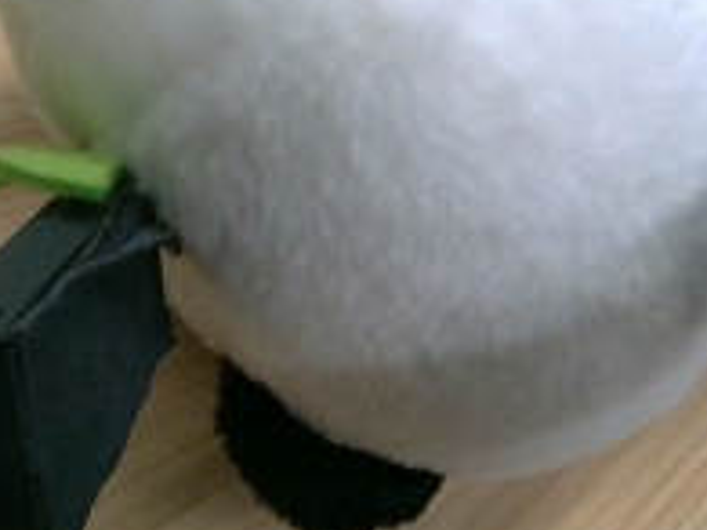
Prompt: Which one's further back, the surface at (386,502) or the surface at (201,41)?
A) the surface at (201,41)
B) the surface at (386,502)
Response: B

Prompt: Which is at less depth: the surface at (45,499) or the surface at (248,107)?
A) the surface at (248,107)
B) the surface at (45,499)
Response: B

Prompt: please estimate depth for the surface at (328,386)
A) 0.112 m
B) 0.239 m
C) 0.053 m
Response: A

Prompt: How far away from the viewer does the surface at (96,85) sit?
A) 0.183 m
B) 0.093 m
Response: B

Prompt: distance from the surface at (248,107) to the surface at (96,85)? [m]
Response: 0.018 m

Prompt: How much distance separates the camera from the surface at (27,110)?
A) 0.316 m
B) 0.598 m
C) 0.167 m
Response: C

